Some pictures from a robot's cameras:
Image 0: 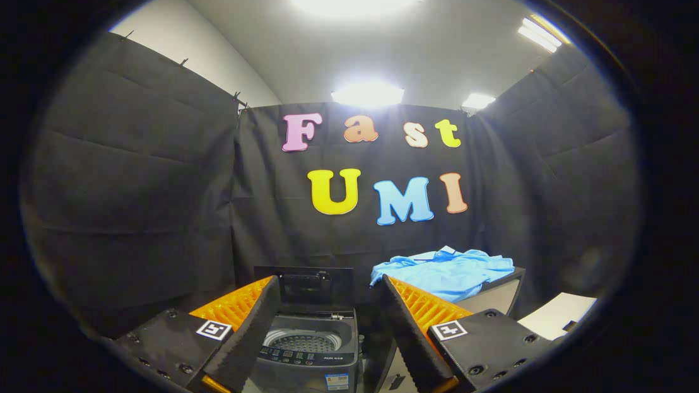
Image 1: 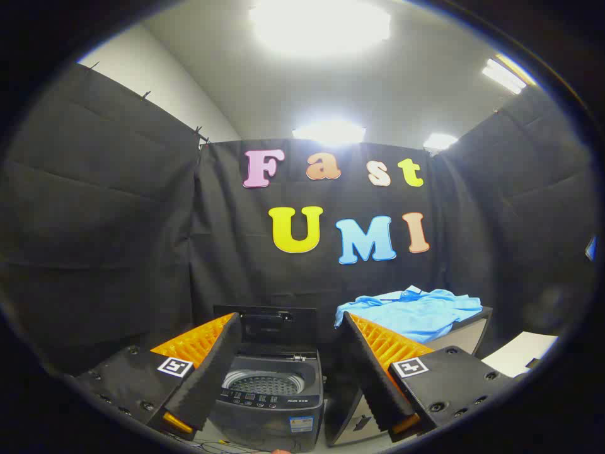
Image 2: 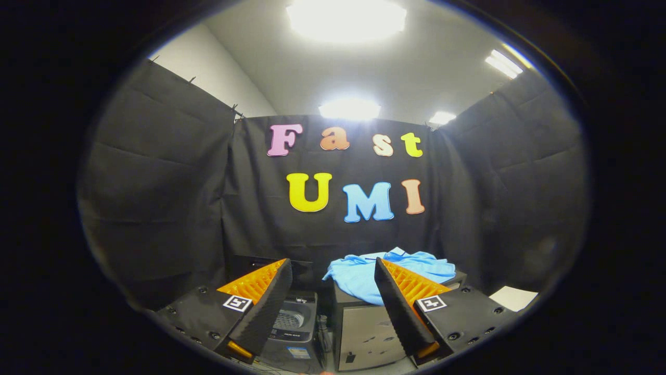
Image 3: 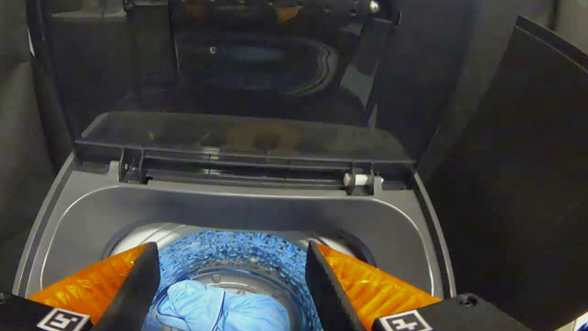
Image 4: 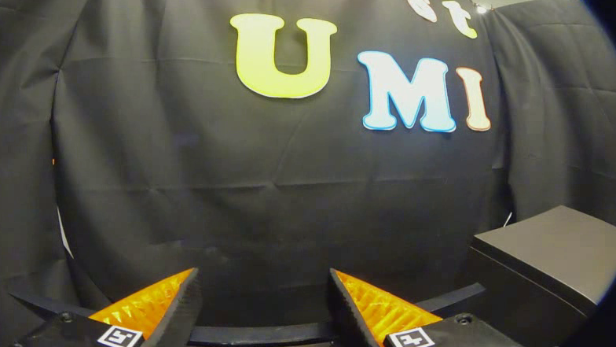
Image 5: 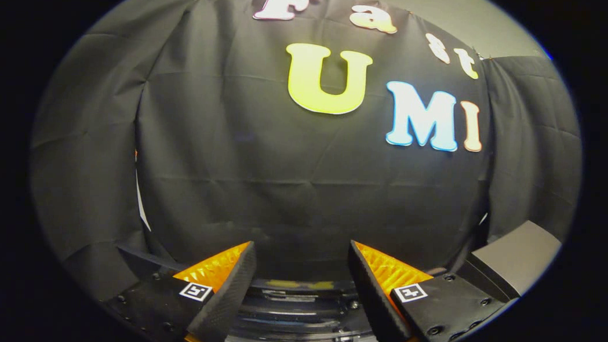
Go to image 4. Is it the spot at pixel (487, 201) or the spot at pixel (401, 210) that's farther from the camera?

the spot at pixel (487, 201)

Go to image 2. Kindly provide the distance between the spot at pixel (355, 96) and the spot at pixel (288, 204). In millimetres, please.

about 2478 millimetres

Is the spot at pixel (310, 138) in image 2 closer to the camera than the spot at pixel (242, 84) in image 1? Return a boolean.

true

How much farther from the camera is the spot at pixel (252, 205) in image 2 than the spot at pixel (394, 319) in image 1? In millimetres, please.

629 millimetres

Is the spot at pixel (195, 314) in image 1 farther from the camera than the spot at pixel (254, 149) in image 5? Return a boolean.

true

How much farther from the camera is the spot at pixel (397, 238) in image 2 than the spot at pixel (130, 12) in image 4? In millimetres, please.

705 millimetres

